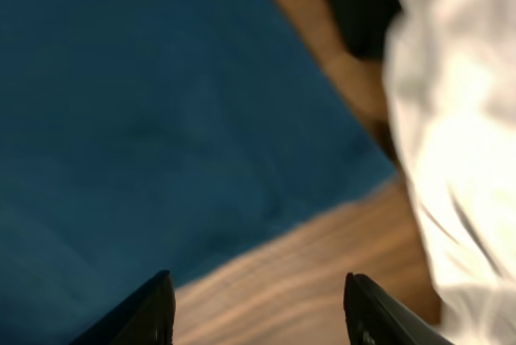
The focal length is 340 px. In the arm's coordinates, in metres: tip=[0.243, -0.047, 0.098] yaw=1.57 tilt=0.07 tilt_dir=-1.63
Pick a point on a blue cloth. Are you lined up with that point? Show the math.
Blue cloth: pixel (150, 136)
Going straight down, the gripper lands at: (280, 146)
Error right in the picture: about -0.076 m
Error up in the picture: about 0.003 m
Picture right, in the arm's axes = (cos(yaw), sin(yaw)) = (cos(1.57), sin(1.57)) = (0.001, 1.000)
Picture up, in the arm's axes = (-sin(yaw), cos(yaw)) = (-1.000, 0.001)
Move = error right * picture right + error up * picture up = -0.076 * (0.001, 1.000) + 0.003 * (-1.000, 0.001) = (-0.003, -0.076) m
Goal = tip + move = (0.243, -0.047) + (-0.003, -0.076) = (0.240, -0.123) m
Distance to move = sqrt((-0.003)^2 + (-0.076)^2) = 0.076 m
Lined up (within 0.02 m)? 0.076 >= 0.02, so no
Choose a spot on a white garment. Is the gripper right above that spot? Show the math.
White garment: pixel (494, 81)
Going straight down, the gripper lands at: (280, 146)
Error right in the picture: about 0.101 m
Error up in the picture: about 0.042 m
Picture right, in the arm's axes = (cos(yaw), sin(yaw)) = (cos(1.57), sin(1.57)) = (0.001, 1.000)
Picture up, in the arm's axes = (-sin(yaw), cos(yaw)) = (-1.000, 0.001)
Move = error right * picture right + error up * picture up = 0.101 * (0.001, 1.000) + 0.042 * (-1.000, 0.001) = (-0.042, 0.101) m
Goal = tip + move = (0.243, -0.047) + (-0.042, 0.101) = (0.201, 0.054) m
Distance to move = sqrt((-0.042)^2 + 0.101^2) = 0.109 m
Lined up (within 0.02 m)? 0.109 >= 0.02, so no
